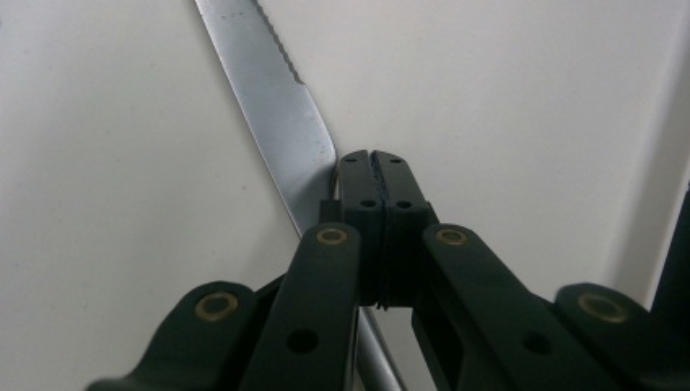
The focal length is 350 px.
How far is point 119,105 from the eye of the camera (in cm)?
9.8

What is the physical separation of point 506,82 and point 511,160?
2.8 centimetres

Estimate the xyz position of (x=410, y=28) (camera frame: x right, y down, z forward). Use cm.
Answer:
(2.2, -5.6, 11.7)

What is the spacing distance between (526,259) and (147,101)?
132 mm

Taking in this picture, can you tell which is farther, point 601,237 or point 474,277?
point 601,237

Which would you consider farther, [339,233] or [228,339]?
[339,233]

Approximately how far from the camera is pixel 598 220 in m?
0.13

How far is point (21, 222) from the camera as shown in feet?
0.30

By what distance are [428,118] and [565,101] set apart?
0.182 feet

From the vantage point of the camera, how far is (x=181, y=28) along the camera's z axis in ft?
0.33

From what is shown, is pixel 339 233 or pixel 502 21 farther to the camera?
pixel 502 21

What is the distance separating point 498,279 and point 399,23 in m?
0.09

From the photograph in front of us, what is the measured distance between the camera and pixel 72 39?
9.6 cm

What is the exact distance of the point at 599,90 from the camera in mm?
133

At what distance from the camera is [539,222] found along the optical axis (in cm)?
12.6

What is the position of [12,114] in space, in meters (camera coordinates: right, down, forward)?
(-0.088, -0.021, 0.092)

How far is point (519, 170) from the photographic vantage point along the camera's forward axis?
4.90 inches

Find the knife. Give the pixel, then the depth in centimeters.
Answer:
(277,114), 9.8 centimeters
